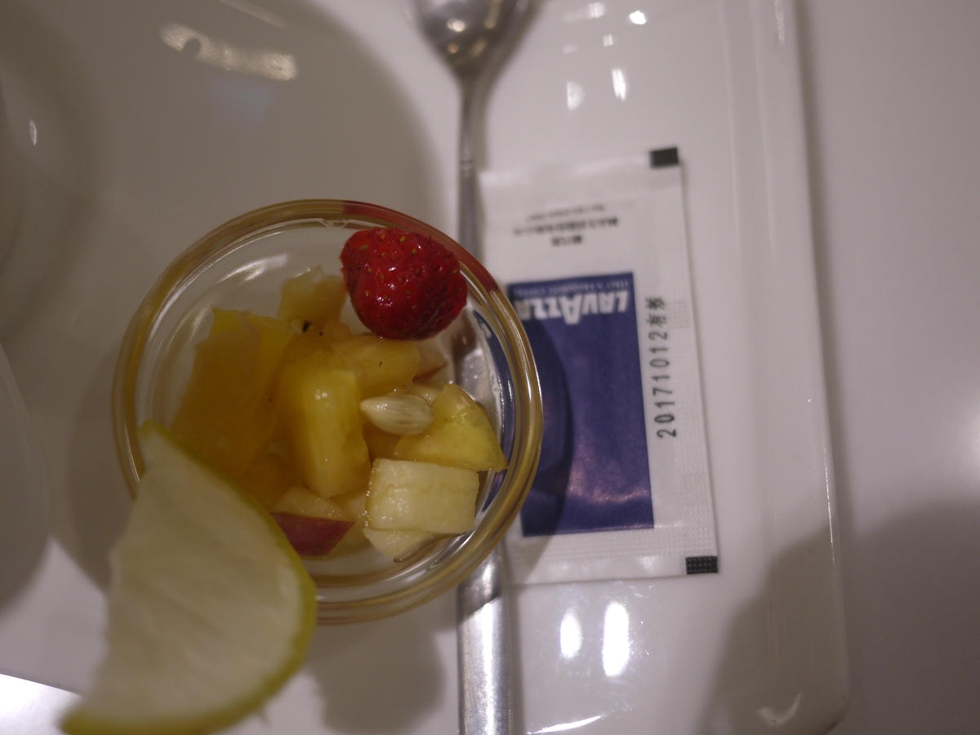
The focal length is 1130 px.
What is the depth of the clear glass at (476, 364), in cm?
22.6
